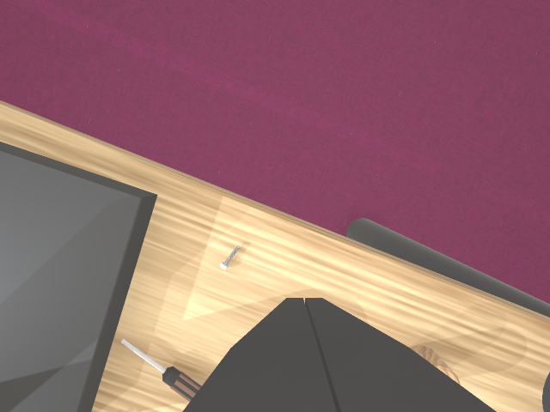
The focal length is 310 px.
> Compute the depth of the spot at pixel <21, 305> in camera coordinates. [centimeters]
19.8 cm
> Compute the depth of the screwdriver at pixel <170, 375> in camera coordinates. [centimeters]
22.0 cm
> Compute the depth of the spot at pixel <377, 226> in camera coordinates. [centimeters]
73.0 cm
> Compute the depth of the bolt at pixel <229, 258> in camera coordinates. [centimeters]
21.8 cm
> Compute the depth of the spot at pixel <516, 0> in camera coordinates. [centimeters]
80.9 cm
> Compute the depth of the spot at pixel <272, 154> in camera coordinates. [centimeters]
84.9 cm
